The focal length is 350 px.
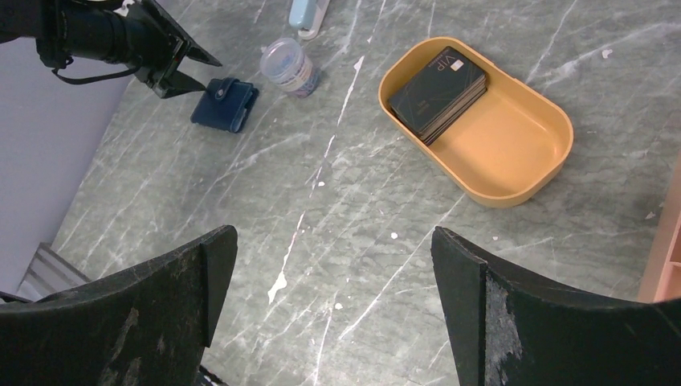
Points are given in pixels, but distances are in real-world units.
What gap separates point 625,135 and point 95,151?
2.690ft

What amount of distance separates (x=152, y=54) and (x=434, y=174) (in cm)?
38.3

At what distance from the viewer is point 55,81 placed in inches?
23.81

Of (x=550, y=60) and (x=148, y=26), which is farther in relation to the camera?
(x=148, y=26)

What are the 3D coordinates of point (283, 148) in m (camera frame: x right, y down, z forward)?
(-0.085, -0.057, 0.463)

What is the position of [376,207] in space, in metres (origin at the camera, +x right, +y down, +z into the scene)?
(0.032, 0.018, 0.382)

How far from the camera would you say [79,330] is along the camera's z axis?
63mm

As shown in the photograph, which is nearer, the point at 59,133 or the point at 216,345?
the point at 216,345

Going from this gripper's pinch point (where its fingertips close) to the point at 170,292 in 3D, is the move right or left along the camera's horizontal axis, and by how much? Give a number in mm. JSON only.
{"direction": "left", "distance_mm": 43}

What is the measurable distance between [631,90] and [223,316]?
489 millimetres

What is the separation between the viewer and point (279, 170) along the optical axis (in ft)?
1.497

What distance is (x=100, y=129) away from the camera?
67.7 centimetres

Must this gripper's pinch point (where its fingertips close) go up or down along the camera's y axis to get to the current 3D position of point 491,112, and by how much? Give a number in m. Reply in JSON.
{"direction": "up", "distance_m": 0.098}

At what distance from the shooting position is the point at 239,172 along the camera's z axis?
19.07 inches

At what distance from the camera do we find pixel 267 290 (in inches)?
16.18

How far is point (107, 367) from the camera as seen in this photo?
2.75 inches

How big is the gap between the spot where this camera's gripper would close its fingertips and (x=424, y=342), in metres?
0.226

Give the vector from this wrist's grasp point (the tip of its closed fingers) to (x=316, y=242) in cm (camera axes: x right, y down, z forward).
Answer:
(-3.0, 4.0, 25.3)

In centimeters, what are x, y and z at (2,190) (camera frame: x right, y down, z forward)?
(-57.9, -0.1, 58.1)

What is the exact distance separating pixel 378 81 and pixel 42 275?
2.217 feet

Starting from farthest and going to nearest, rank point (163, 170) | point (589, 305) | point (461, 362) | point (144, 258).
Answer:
1. point (163, 170)
2. point (144, 258)
3. point (461, 362)
4. point (589, 305)

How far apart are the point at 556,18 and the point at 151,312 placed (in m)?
0.433

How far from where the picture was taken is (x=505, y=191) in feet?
1.068

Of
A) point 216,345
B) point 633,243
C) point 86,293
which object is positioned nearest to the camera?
point 86,293

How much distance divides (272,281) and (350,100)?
9.47 inches

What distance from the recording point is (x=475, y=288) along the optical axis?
9.9 centimetres

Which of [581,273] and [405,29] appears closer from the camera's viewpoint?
[581,273]
